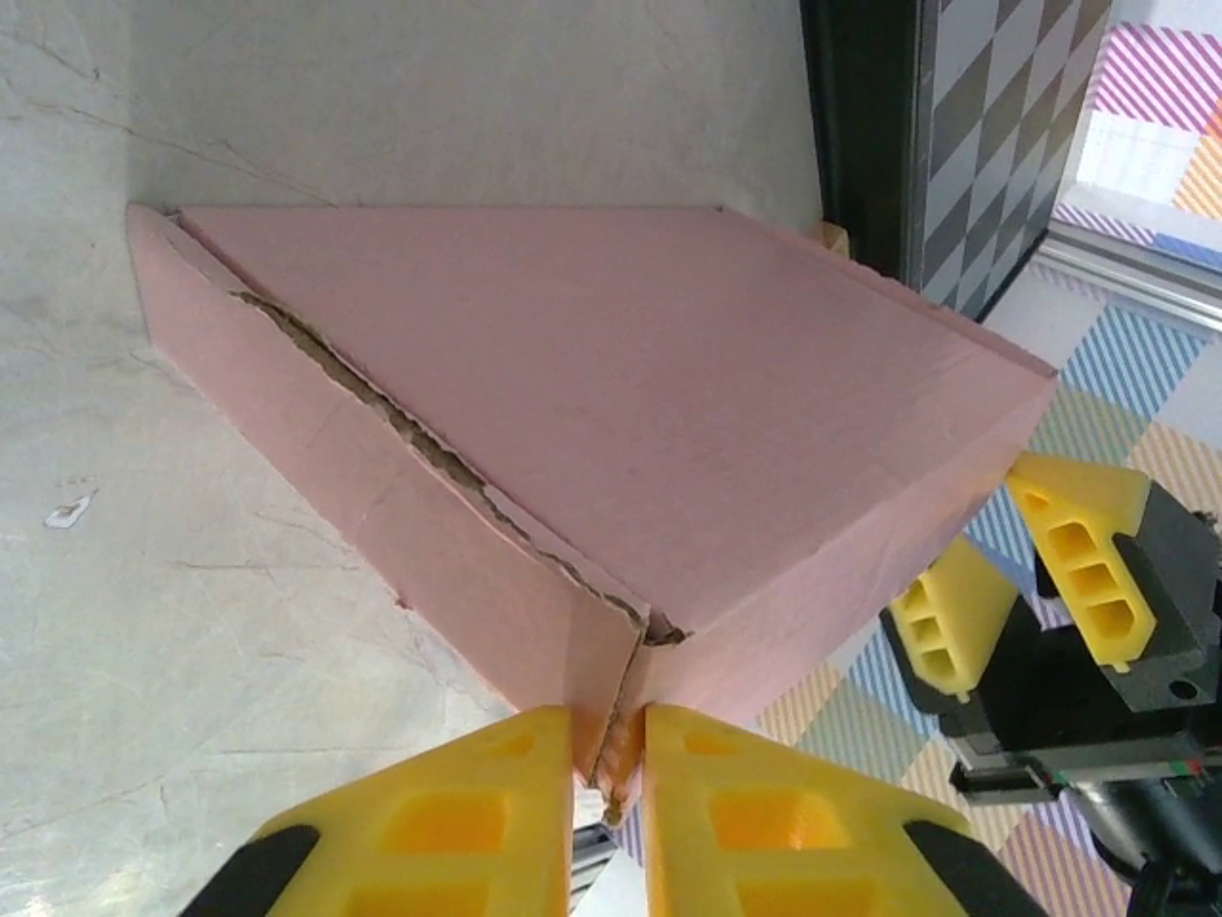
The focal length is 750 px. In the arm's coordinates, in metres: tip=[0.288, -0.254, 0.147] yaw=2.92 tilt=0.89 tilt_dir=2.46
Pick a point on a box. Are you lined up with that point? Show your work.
Box: pixel (646, 449)
Spot straight below the gripper: (464, 620)
Gap right in the picture ≈ 0.037 m
Gap up in the picture ≈ 0.008 m
Picture right, in the arm's axes = (cos(yaw), sin(yaw)) = (cos(2.92), sin(2.92)) = (-0.976, 0.220)
Picture up, in the arm's axes = (-sin(yaw), cos(yaw)) = (-0.220, -0.976)
Move = gap right * picture right + gap up * picture up = 0.037 * (-0.976, 0.220) + 0.008 * (-0.220, -0.976) = (-0.038, 0.000) m
Goal = tip + move = (0.288, -0.254) + (-0.038, 0.000) = (0.250, -0.254) m
Distance to move = sqrt((-0.038)^2 + 0.000^2) = 0.038 m
Lined up (within 0.02 m)? 0.038 >= 0.02, so no
